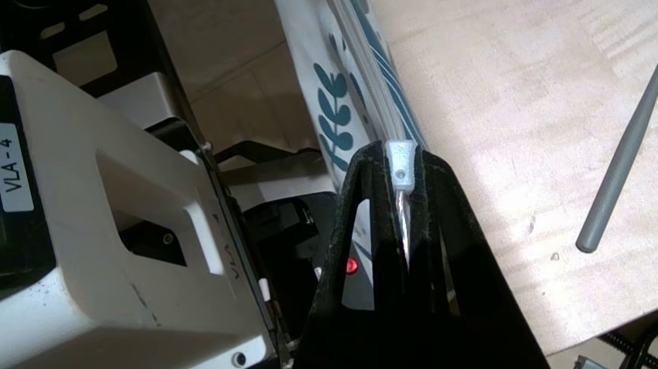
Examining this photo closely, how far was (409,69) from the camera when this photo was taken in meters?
0.324

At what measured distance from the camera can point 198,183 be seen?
422mm

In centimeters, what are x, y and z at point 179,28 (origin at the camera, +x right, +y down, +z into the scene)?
(-39.3, -41.3, 133.8)

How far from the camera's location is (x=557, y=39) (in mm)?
306

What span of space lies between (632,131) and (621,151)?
0.046 feet

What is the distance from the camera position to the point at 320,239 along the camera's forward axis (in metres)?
0.881

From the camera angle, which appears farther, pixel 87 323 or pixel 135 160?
pixel 135 160

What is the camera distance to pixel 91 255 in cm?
21.9

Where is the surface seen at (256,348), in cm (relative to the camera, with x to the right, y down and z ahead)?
(-5.7, 12.8, 39.7)

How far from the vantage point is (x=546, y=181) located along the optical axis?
0.289 meters

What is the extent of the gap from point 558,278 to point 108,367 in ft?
0.823

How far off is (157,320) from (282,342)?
20.0 cm

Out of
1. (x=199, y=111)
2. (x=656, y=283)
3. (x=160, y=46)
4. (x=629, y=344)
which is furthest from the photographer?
(x=199, y=111)

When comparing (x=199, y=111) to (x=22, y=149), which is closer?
(x=22, y=149)

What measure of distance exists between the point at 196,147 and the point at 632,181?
356 millimetres

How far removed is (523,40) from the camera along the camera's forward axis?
31.1 cm

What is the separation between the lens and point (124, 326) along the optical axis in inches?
8.66

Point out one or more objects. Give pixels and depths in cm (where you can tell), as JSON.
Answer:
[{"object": "small white slider", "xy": [402, 166]}, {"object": "toothbrush", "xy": [636, 123], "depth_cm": 28.0}]
